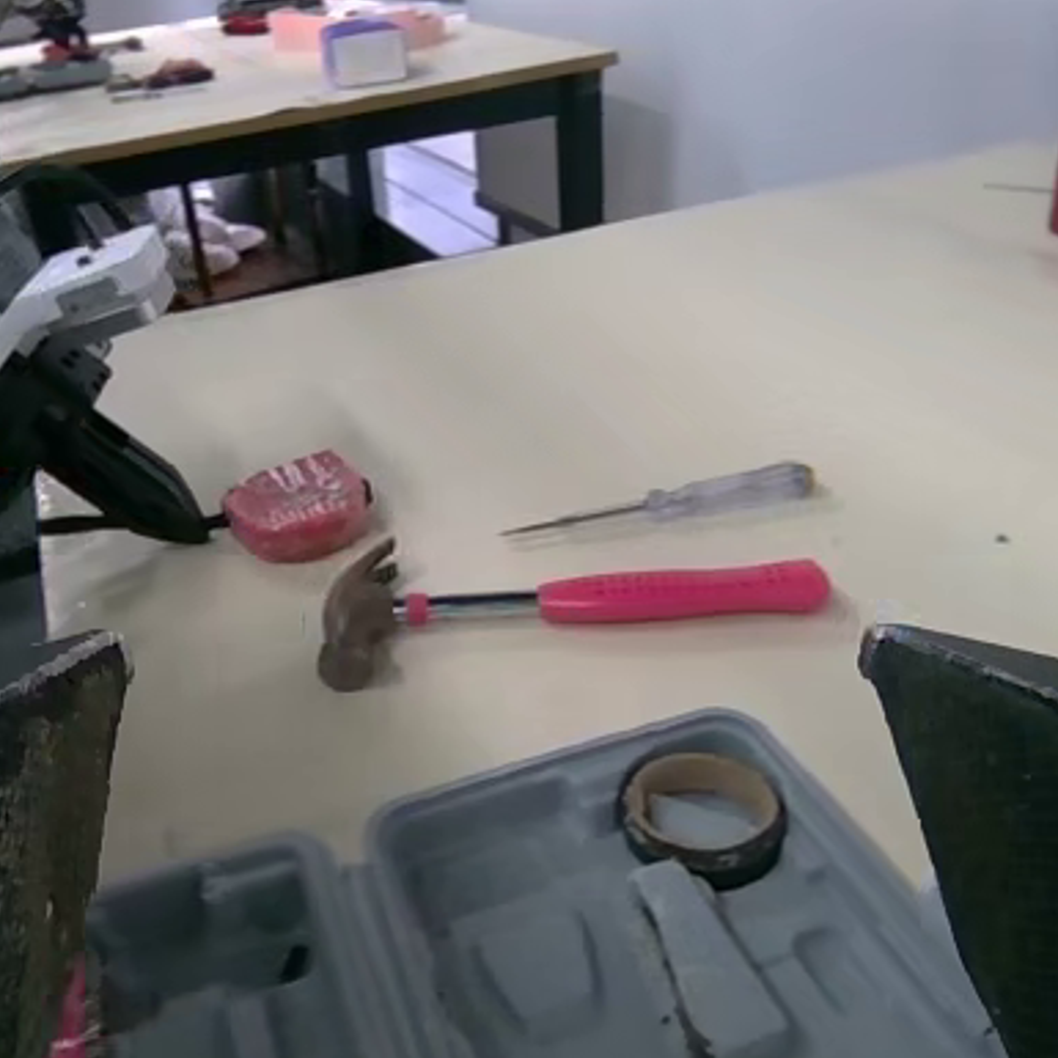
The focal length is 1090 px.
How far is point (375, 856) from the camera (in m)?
0.284
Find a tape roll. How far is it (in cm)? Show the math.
Pixel: (726, 867)
Edge pixels: (626, 777), (779, 847)
Span in the image = √((779 − 626)² + (847 − 777)²) = 168 px
Actual span ≈ 4.4 cm
Distance from the camera = focal length × actual span ÷ span in the image = 1090 × 4.4 ÷ 168 = 28.5 cm
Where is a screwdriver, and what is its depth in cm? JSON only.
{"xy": [781, 482], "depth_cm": 42.9}
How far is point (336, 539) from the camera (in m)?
0.450
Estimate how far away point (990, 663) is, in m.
0.084
